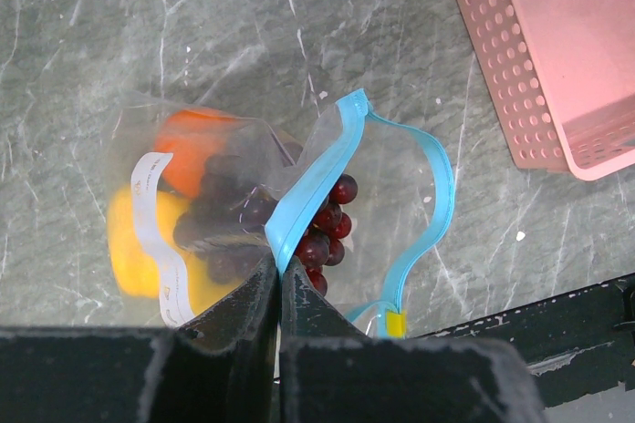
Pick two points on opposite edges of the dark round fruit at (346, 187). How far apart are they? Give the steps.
True size ~ 2.2 cm
Opposite edges: (336, 203), (353, 178)
Size in the image = sqrt((353 - 336)**2 + (203 - 178)**2) = 30 px
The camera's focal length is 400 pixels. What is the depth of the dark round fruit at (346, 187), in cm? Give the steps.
Distance from the camera = focal length * true size / size in the image = 400 * 2.2 / 30 = 29.3 cm
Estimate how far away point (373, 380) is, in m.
0.032
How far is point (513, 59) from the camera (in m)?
0.318
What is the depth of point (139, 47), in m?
0.348
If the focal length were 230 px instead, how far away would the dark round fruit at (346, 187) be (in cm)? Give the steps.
Distance from the camera = focal length * true size / size in the image = 230 * 2.2 / 30 = 16.9 cm
